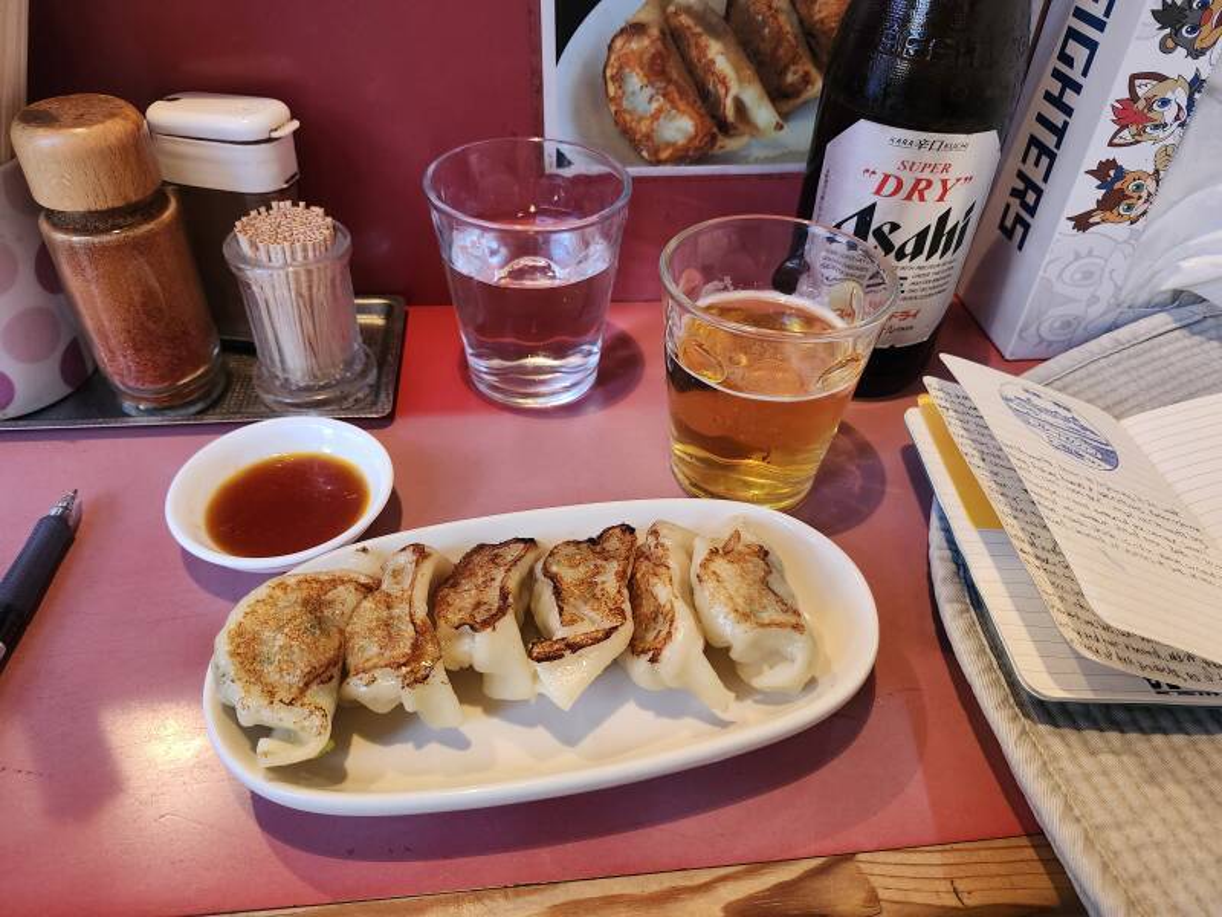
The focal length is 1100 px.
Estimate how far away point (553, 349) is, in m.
0.442
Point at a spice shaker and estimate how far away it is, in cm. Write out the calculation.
Pixel: (119, 249)
Opposite edges: (58, 97), (187, 411)
Size in pixels = √((187 - 58)² + (411 - 97)²) = 339 px
True size ≈ 11.9 cm
Distance from the camera = focal length × true size / size in pixels = 1100 × 11.9 / 339 = 38.6 cm
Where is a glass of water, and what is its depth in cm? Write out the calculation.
Pixel: (529, 260)
Opposite edges: (520, 138), (538, 407)
Size in pixels = √((538 - 520)² + (407 - 138)²) = 270 px
True size ≈ 10.7 cm
Distance from the camera = focal length × true size / size in pixels = 1100 × 10.7 / 270 = 43.6 cm
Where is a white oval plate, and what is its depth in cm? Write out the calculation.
Pixel: (598, 719)
Opposite edges: (235, 774), (872, 609)
Size in pixels = √((872 - 235)² + (774 - 609)²) = 658 px
True size ≈ 19.5 cm
Distance from the camera = focal length × true size / size in pixels = 1100 × 19.5 / 658 = 32.6 cm
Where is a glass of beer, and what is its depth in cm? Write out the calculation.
Pixel: (766, 350)
Opposite edges: (732, 497), (793, 219)
Size in pixels = √((793 - 732)² + (497 - 219)²) = 285 px
True size ≈ 10.2 cm
Distance from the camera = focal length × true size / size in pixels = 1100 × 10.2 / 285 = 39.4 cm
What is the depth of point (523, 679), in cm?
32.8
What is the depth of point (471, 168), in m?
0.444
